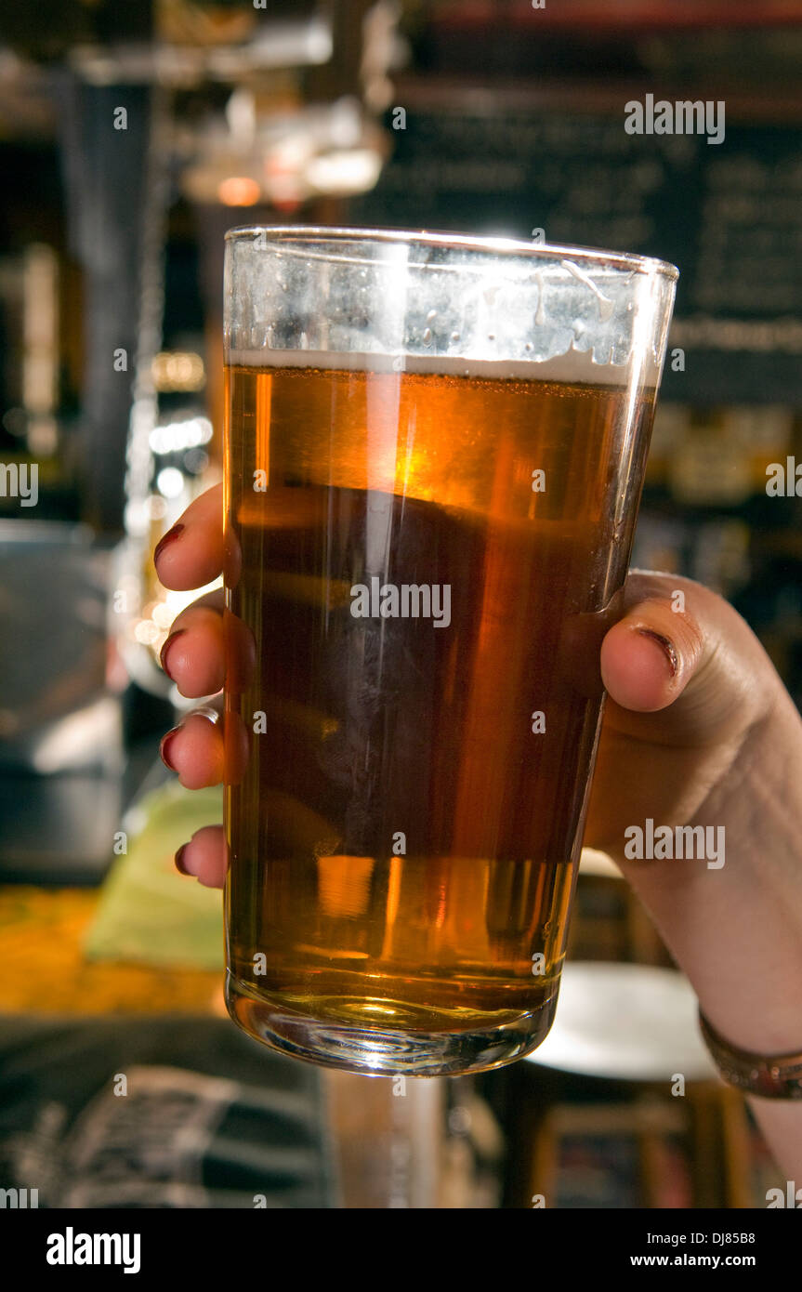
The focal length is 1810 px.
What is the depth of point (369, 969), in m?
0.347
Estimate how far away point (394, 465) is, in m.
0.340
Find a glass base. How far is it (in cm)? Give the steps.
Pixel: (387, 1040)
Edges: (231, 1017), (536, 1048)
Size in pixels = sqrt((536 - 231)^2 + (1048 - 1017)^2) = 307 px
Actual size: about 6.0 cm
Distance from the camera = focal length * actual size / size in pixels = 1810 * 6.0 / 307 = 35.4 cm
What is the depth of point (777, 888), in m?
0.494
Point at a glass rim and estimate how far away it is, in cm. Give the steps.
Pixel: (453, 241)
Edges: (229, 229), (678, 271)
Size in pixels = sqrt((678 - 229)^2 + (271 - 229)^2) = 451 px
Actual size: about 8.3 cm
Distance from the camera = focal length * actual size / size in pixels = 1810 * 8.3 / 451 = 33.3 cm
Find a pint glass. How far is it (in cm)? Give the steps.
Pixel: (418, 622)
Edges: (387, 1067), (451, 241)
Size in pixels = sqrt((451 - 387)^2 + (1067 - 241)^2) = 828 px
Actual size: about 15.9 cm
Distance from the camera = focal length * actual size / size in pixels = 1810 * 15.9 / 828 = 34.8 cm
